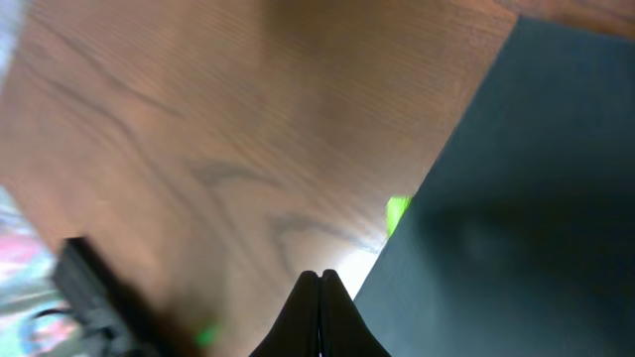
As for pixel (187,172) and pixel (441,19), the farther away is pixel (187,172).
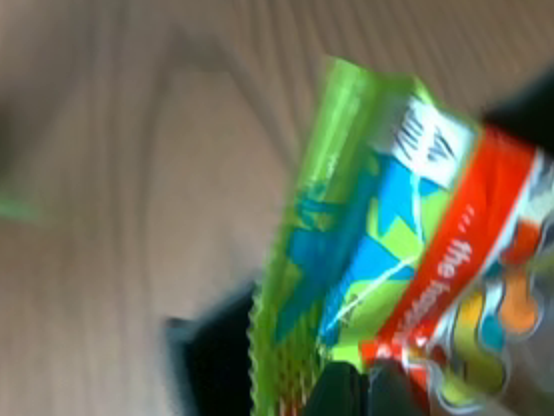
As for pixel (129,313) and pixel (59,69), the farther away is pixel (59,69).
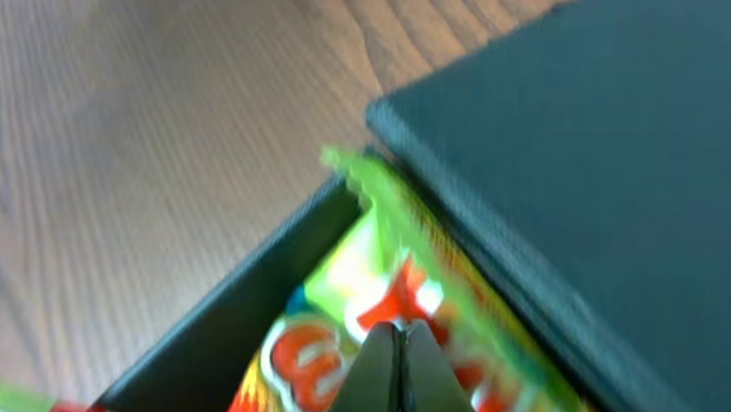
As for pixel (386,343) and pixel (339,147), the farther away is pixel (339,147).
